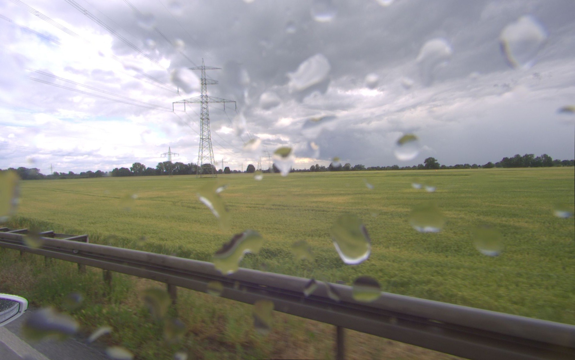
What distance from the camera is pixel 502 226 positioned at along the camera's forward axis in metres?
13.5

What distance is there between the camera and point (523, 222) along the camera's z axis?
14488 mm

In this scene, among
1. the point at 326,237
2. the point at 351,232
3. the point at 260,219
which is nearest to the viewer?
the point at 326,237

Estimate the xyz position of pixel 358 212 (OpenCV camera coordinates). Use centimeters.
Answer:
(454, 165, 1877)

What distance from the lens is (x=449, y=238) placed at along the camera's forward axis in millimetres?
11416

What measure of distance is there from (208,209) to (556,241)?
63.9 feet

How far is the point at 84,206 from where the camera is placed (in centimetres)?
2467

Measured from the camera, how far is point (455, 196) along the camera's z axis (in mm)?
29543

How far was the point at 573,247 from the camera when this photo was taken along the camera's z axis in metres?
9.61

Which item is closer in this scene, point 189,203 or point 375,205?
point 375,205

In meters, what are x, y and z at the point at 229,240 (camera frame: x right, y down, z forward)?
(-2.11, 1.90, 10.61)

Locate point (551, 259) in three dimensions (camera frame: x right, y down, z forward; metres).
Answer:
(7.70, 2.08, 8.58)

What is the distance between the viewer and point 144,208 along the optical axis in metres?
22.1

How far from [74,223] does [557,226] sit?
23219mm

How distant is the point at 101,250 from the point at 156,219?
5915mm

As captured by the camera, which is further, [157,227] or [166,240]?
[157,227]

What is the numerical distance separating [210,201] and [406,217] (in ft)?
59.1

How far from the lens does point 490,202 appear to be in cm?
2429

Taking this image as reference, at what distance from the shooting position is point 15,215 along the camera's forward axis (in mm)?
17603

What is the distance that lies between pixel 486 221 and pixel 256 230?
448 inches

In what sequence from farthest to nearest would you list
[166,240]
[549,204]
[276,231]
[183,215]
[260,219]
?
[549,204] > [183,215] > [260,219] > [276,231] > [166,240]

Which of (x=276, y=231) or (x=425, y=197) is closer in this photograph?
(x=276, y=231)

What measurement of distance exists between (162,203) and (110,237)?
1607 cm
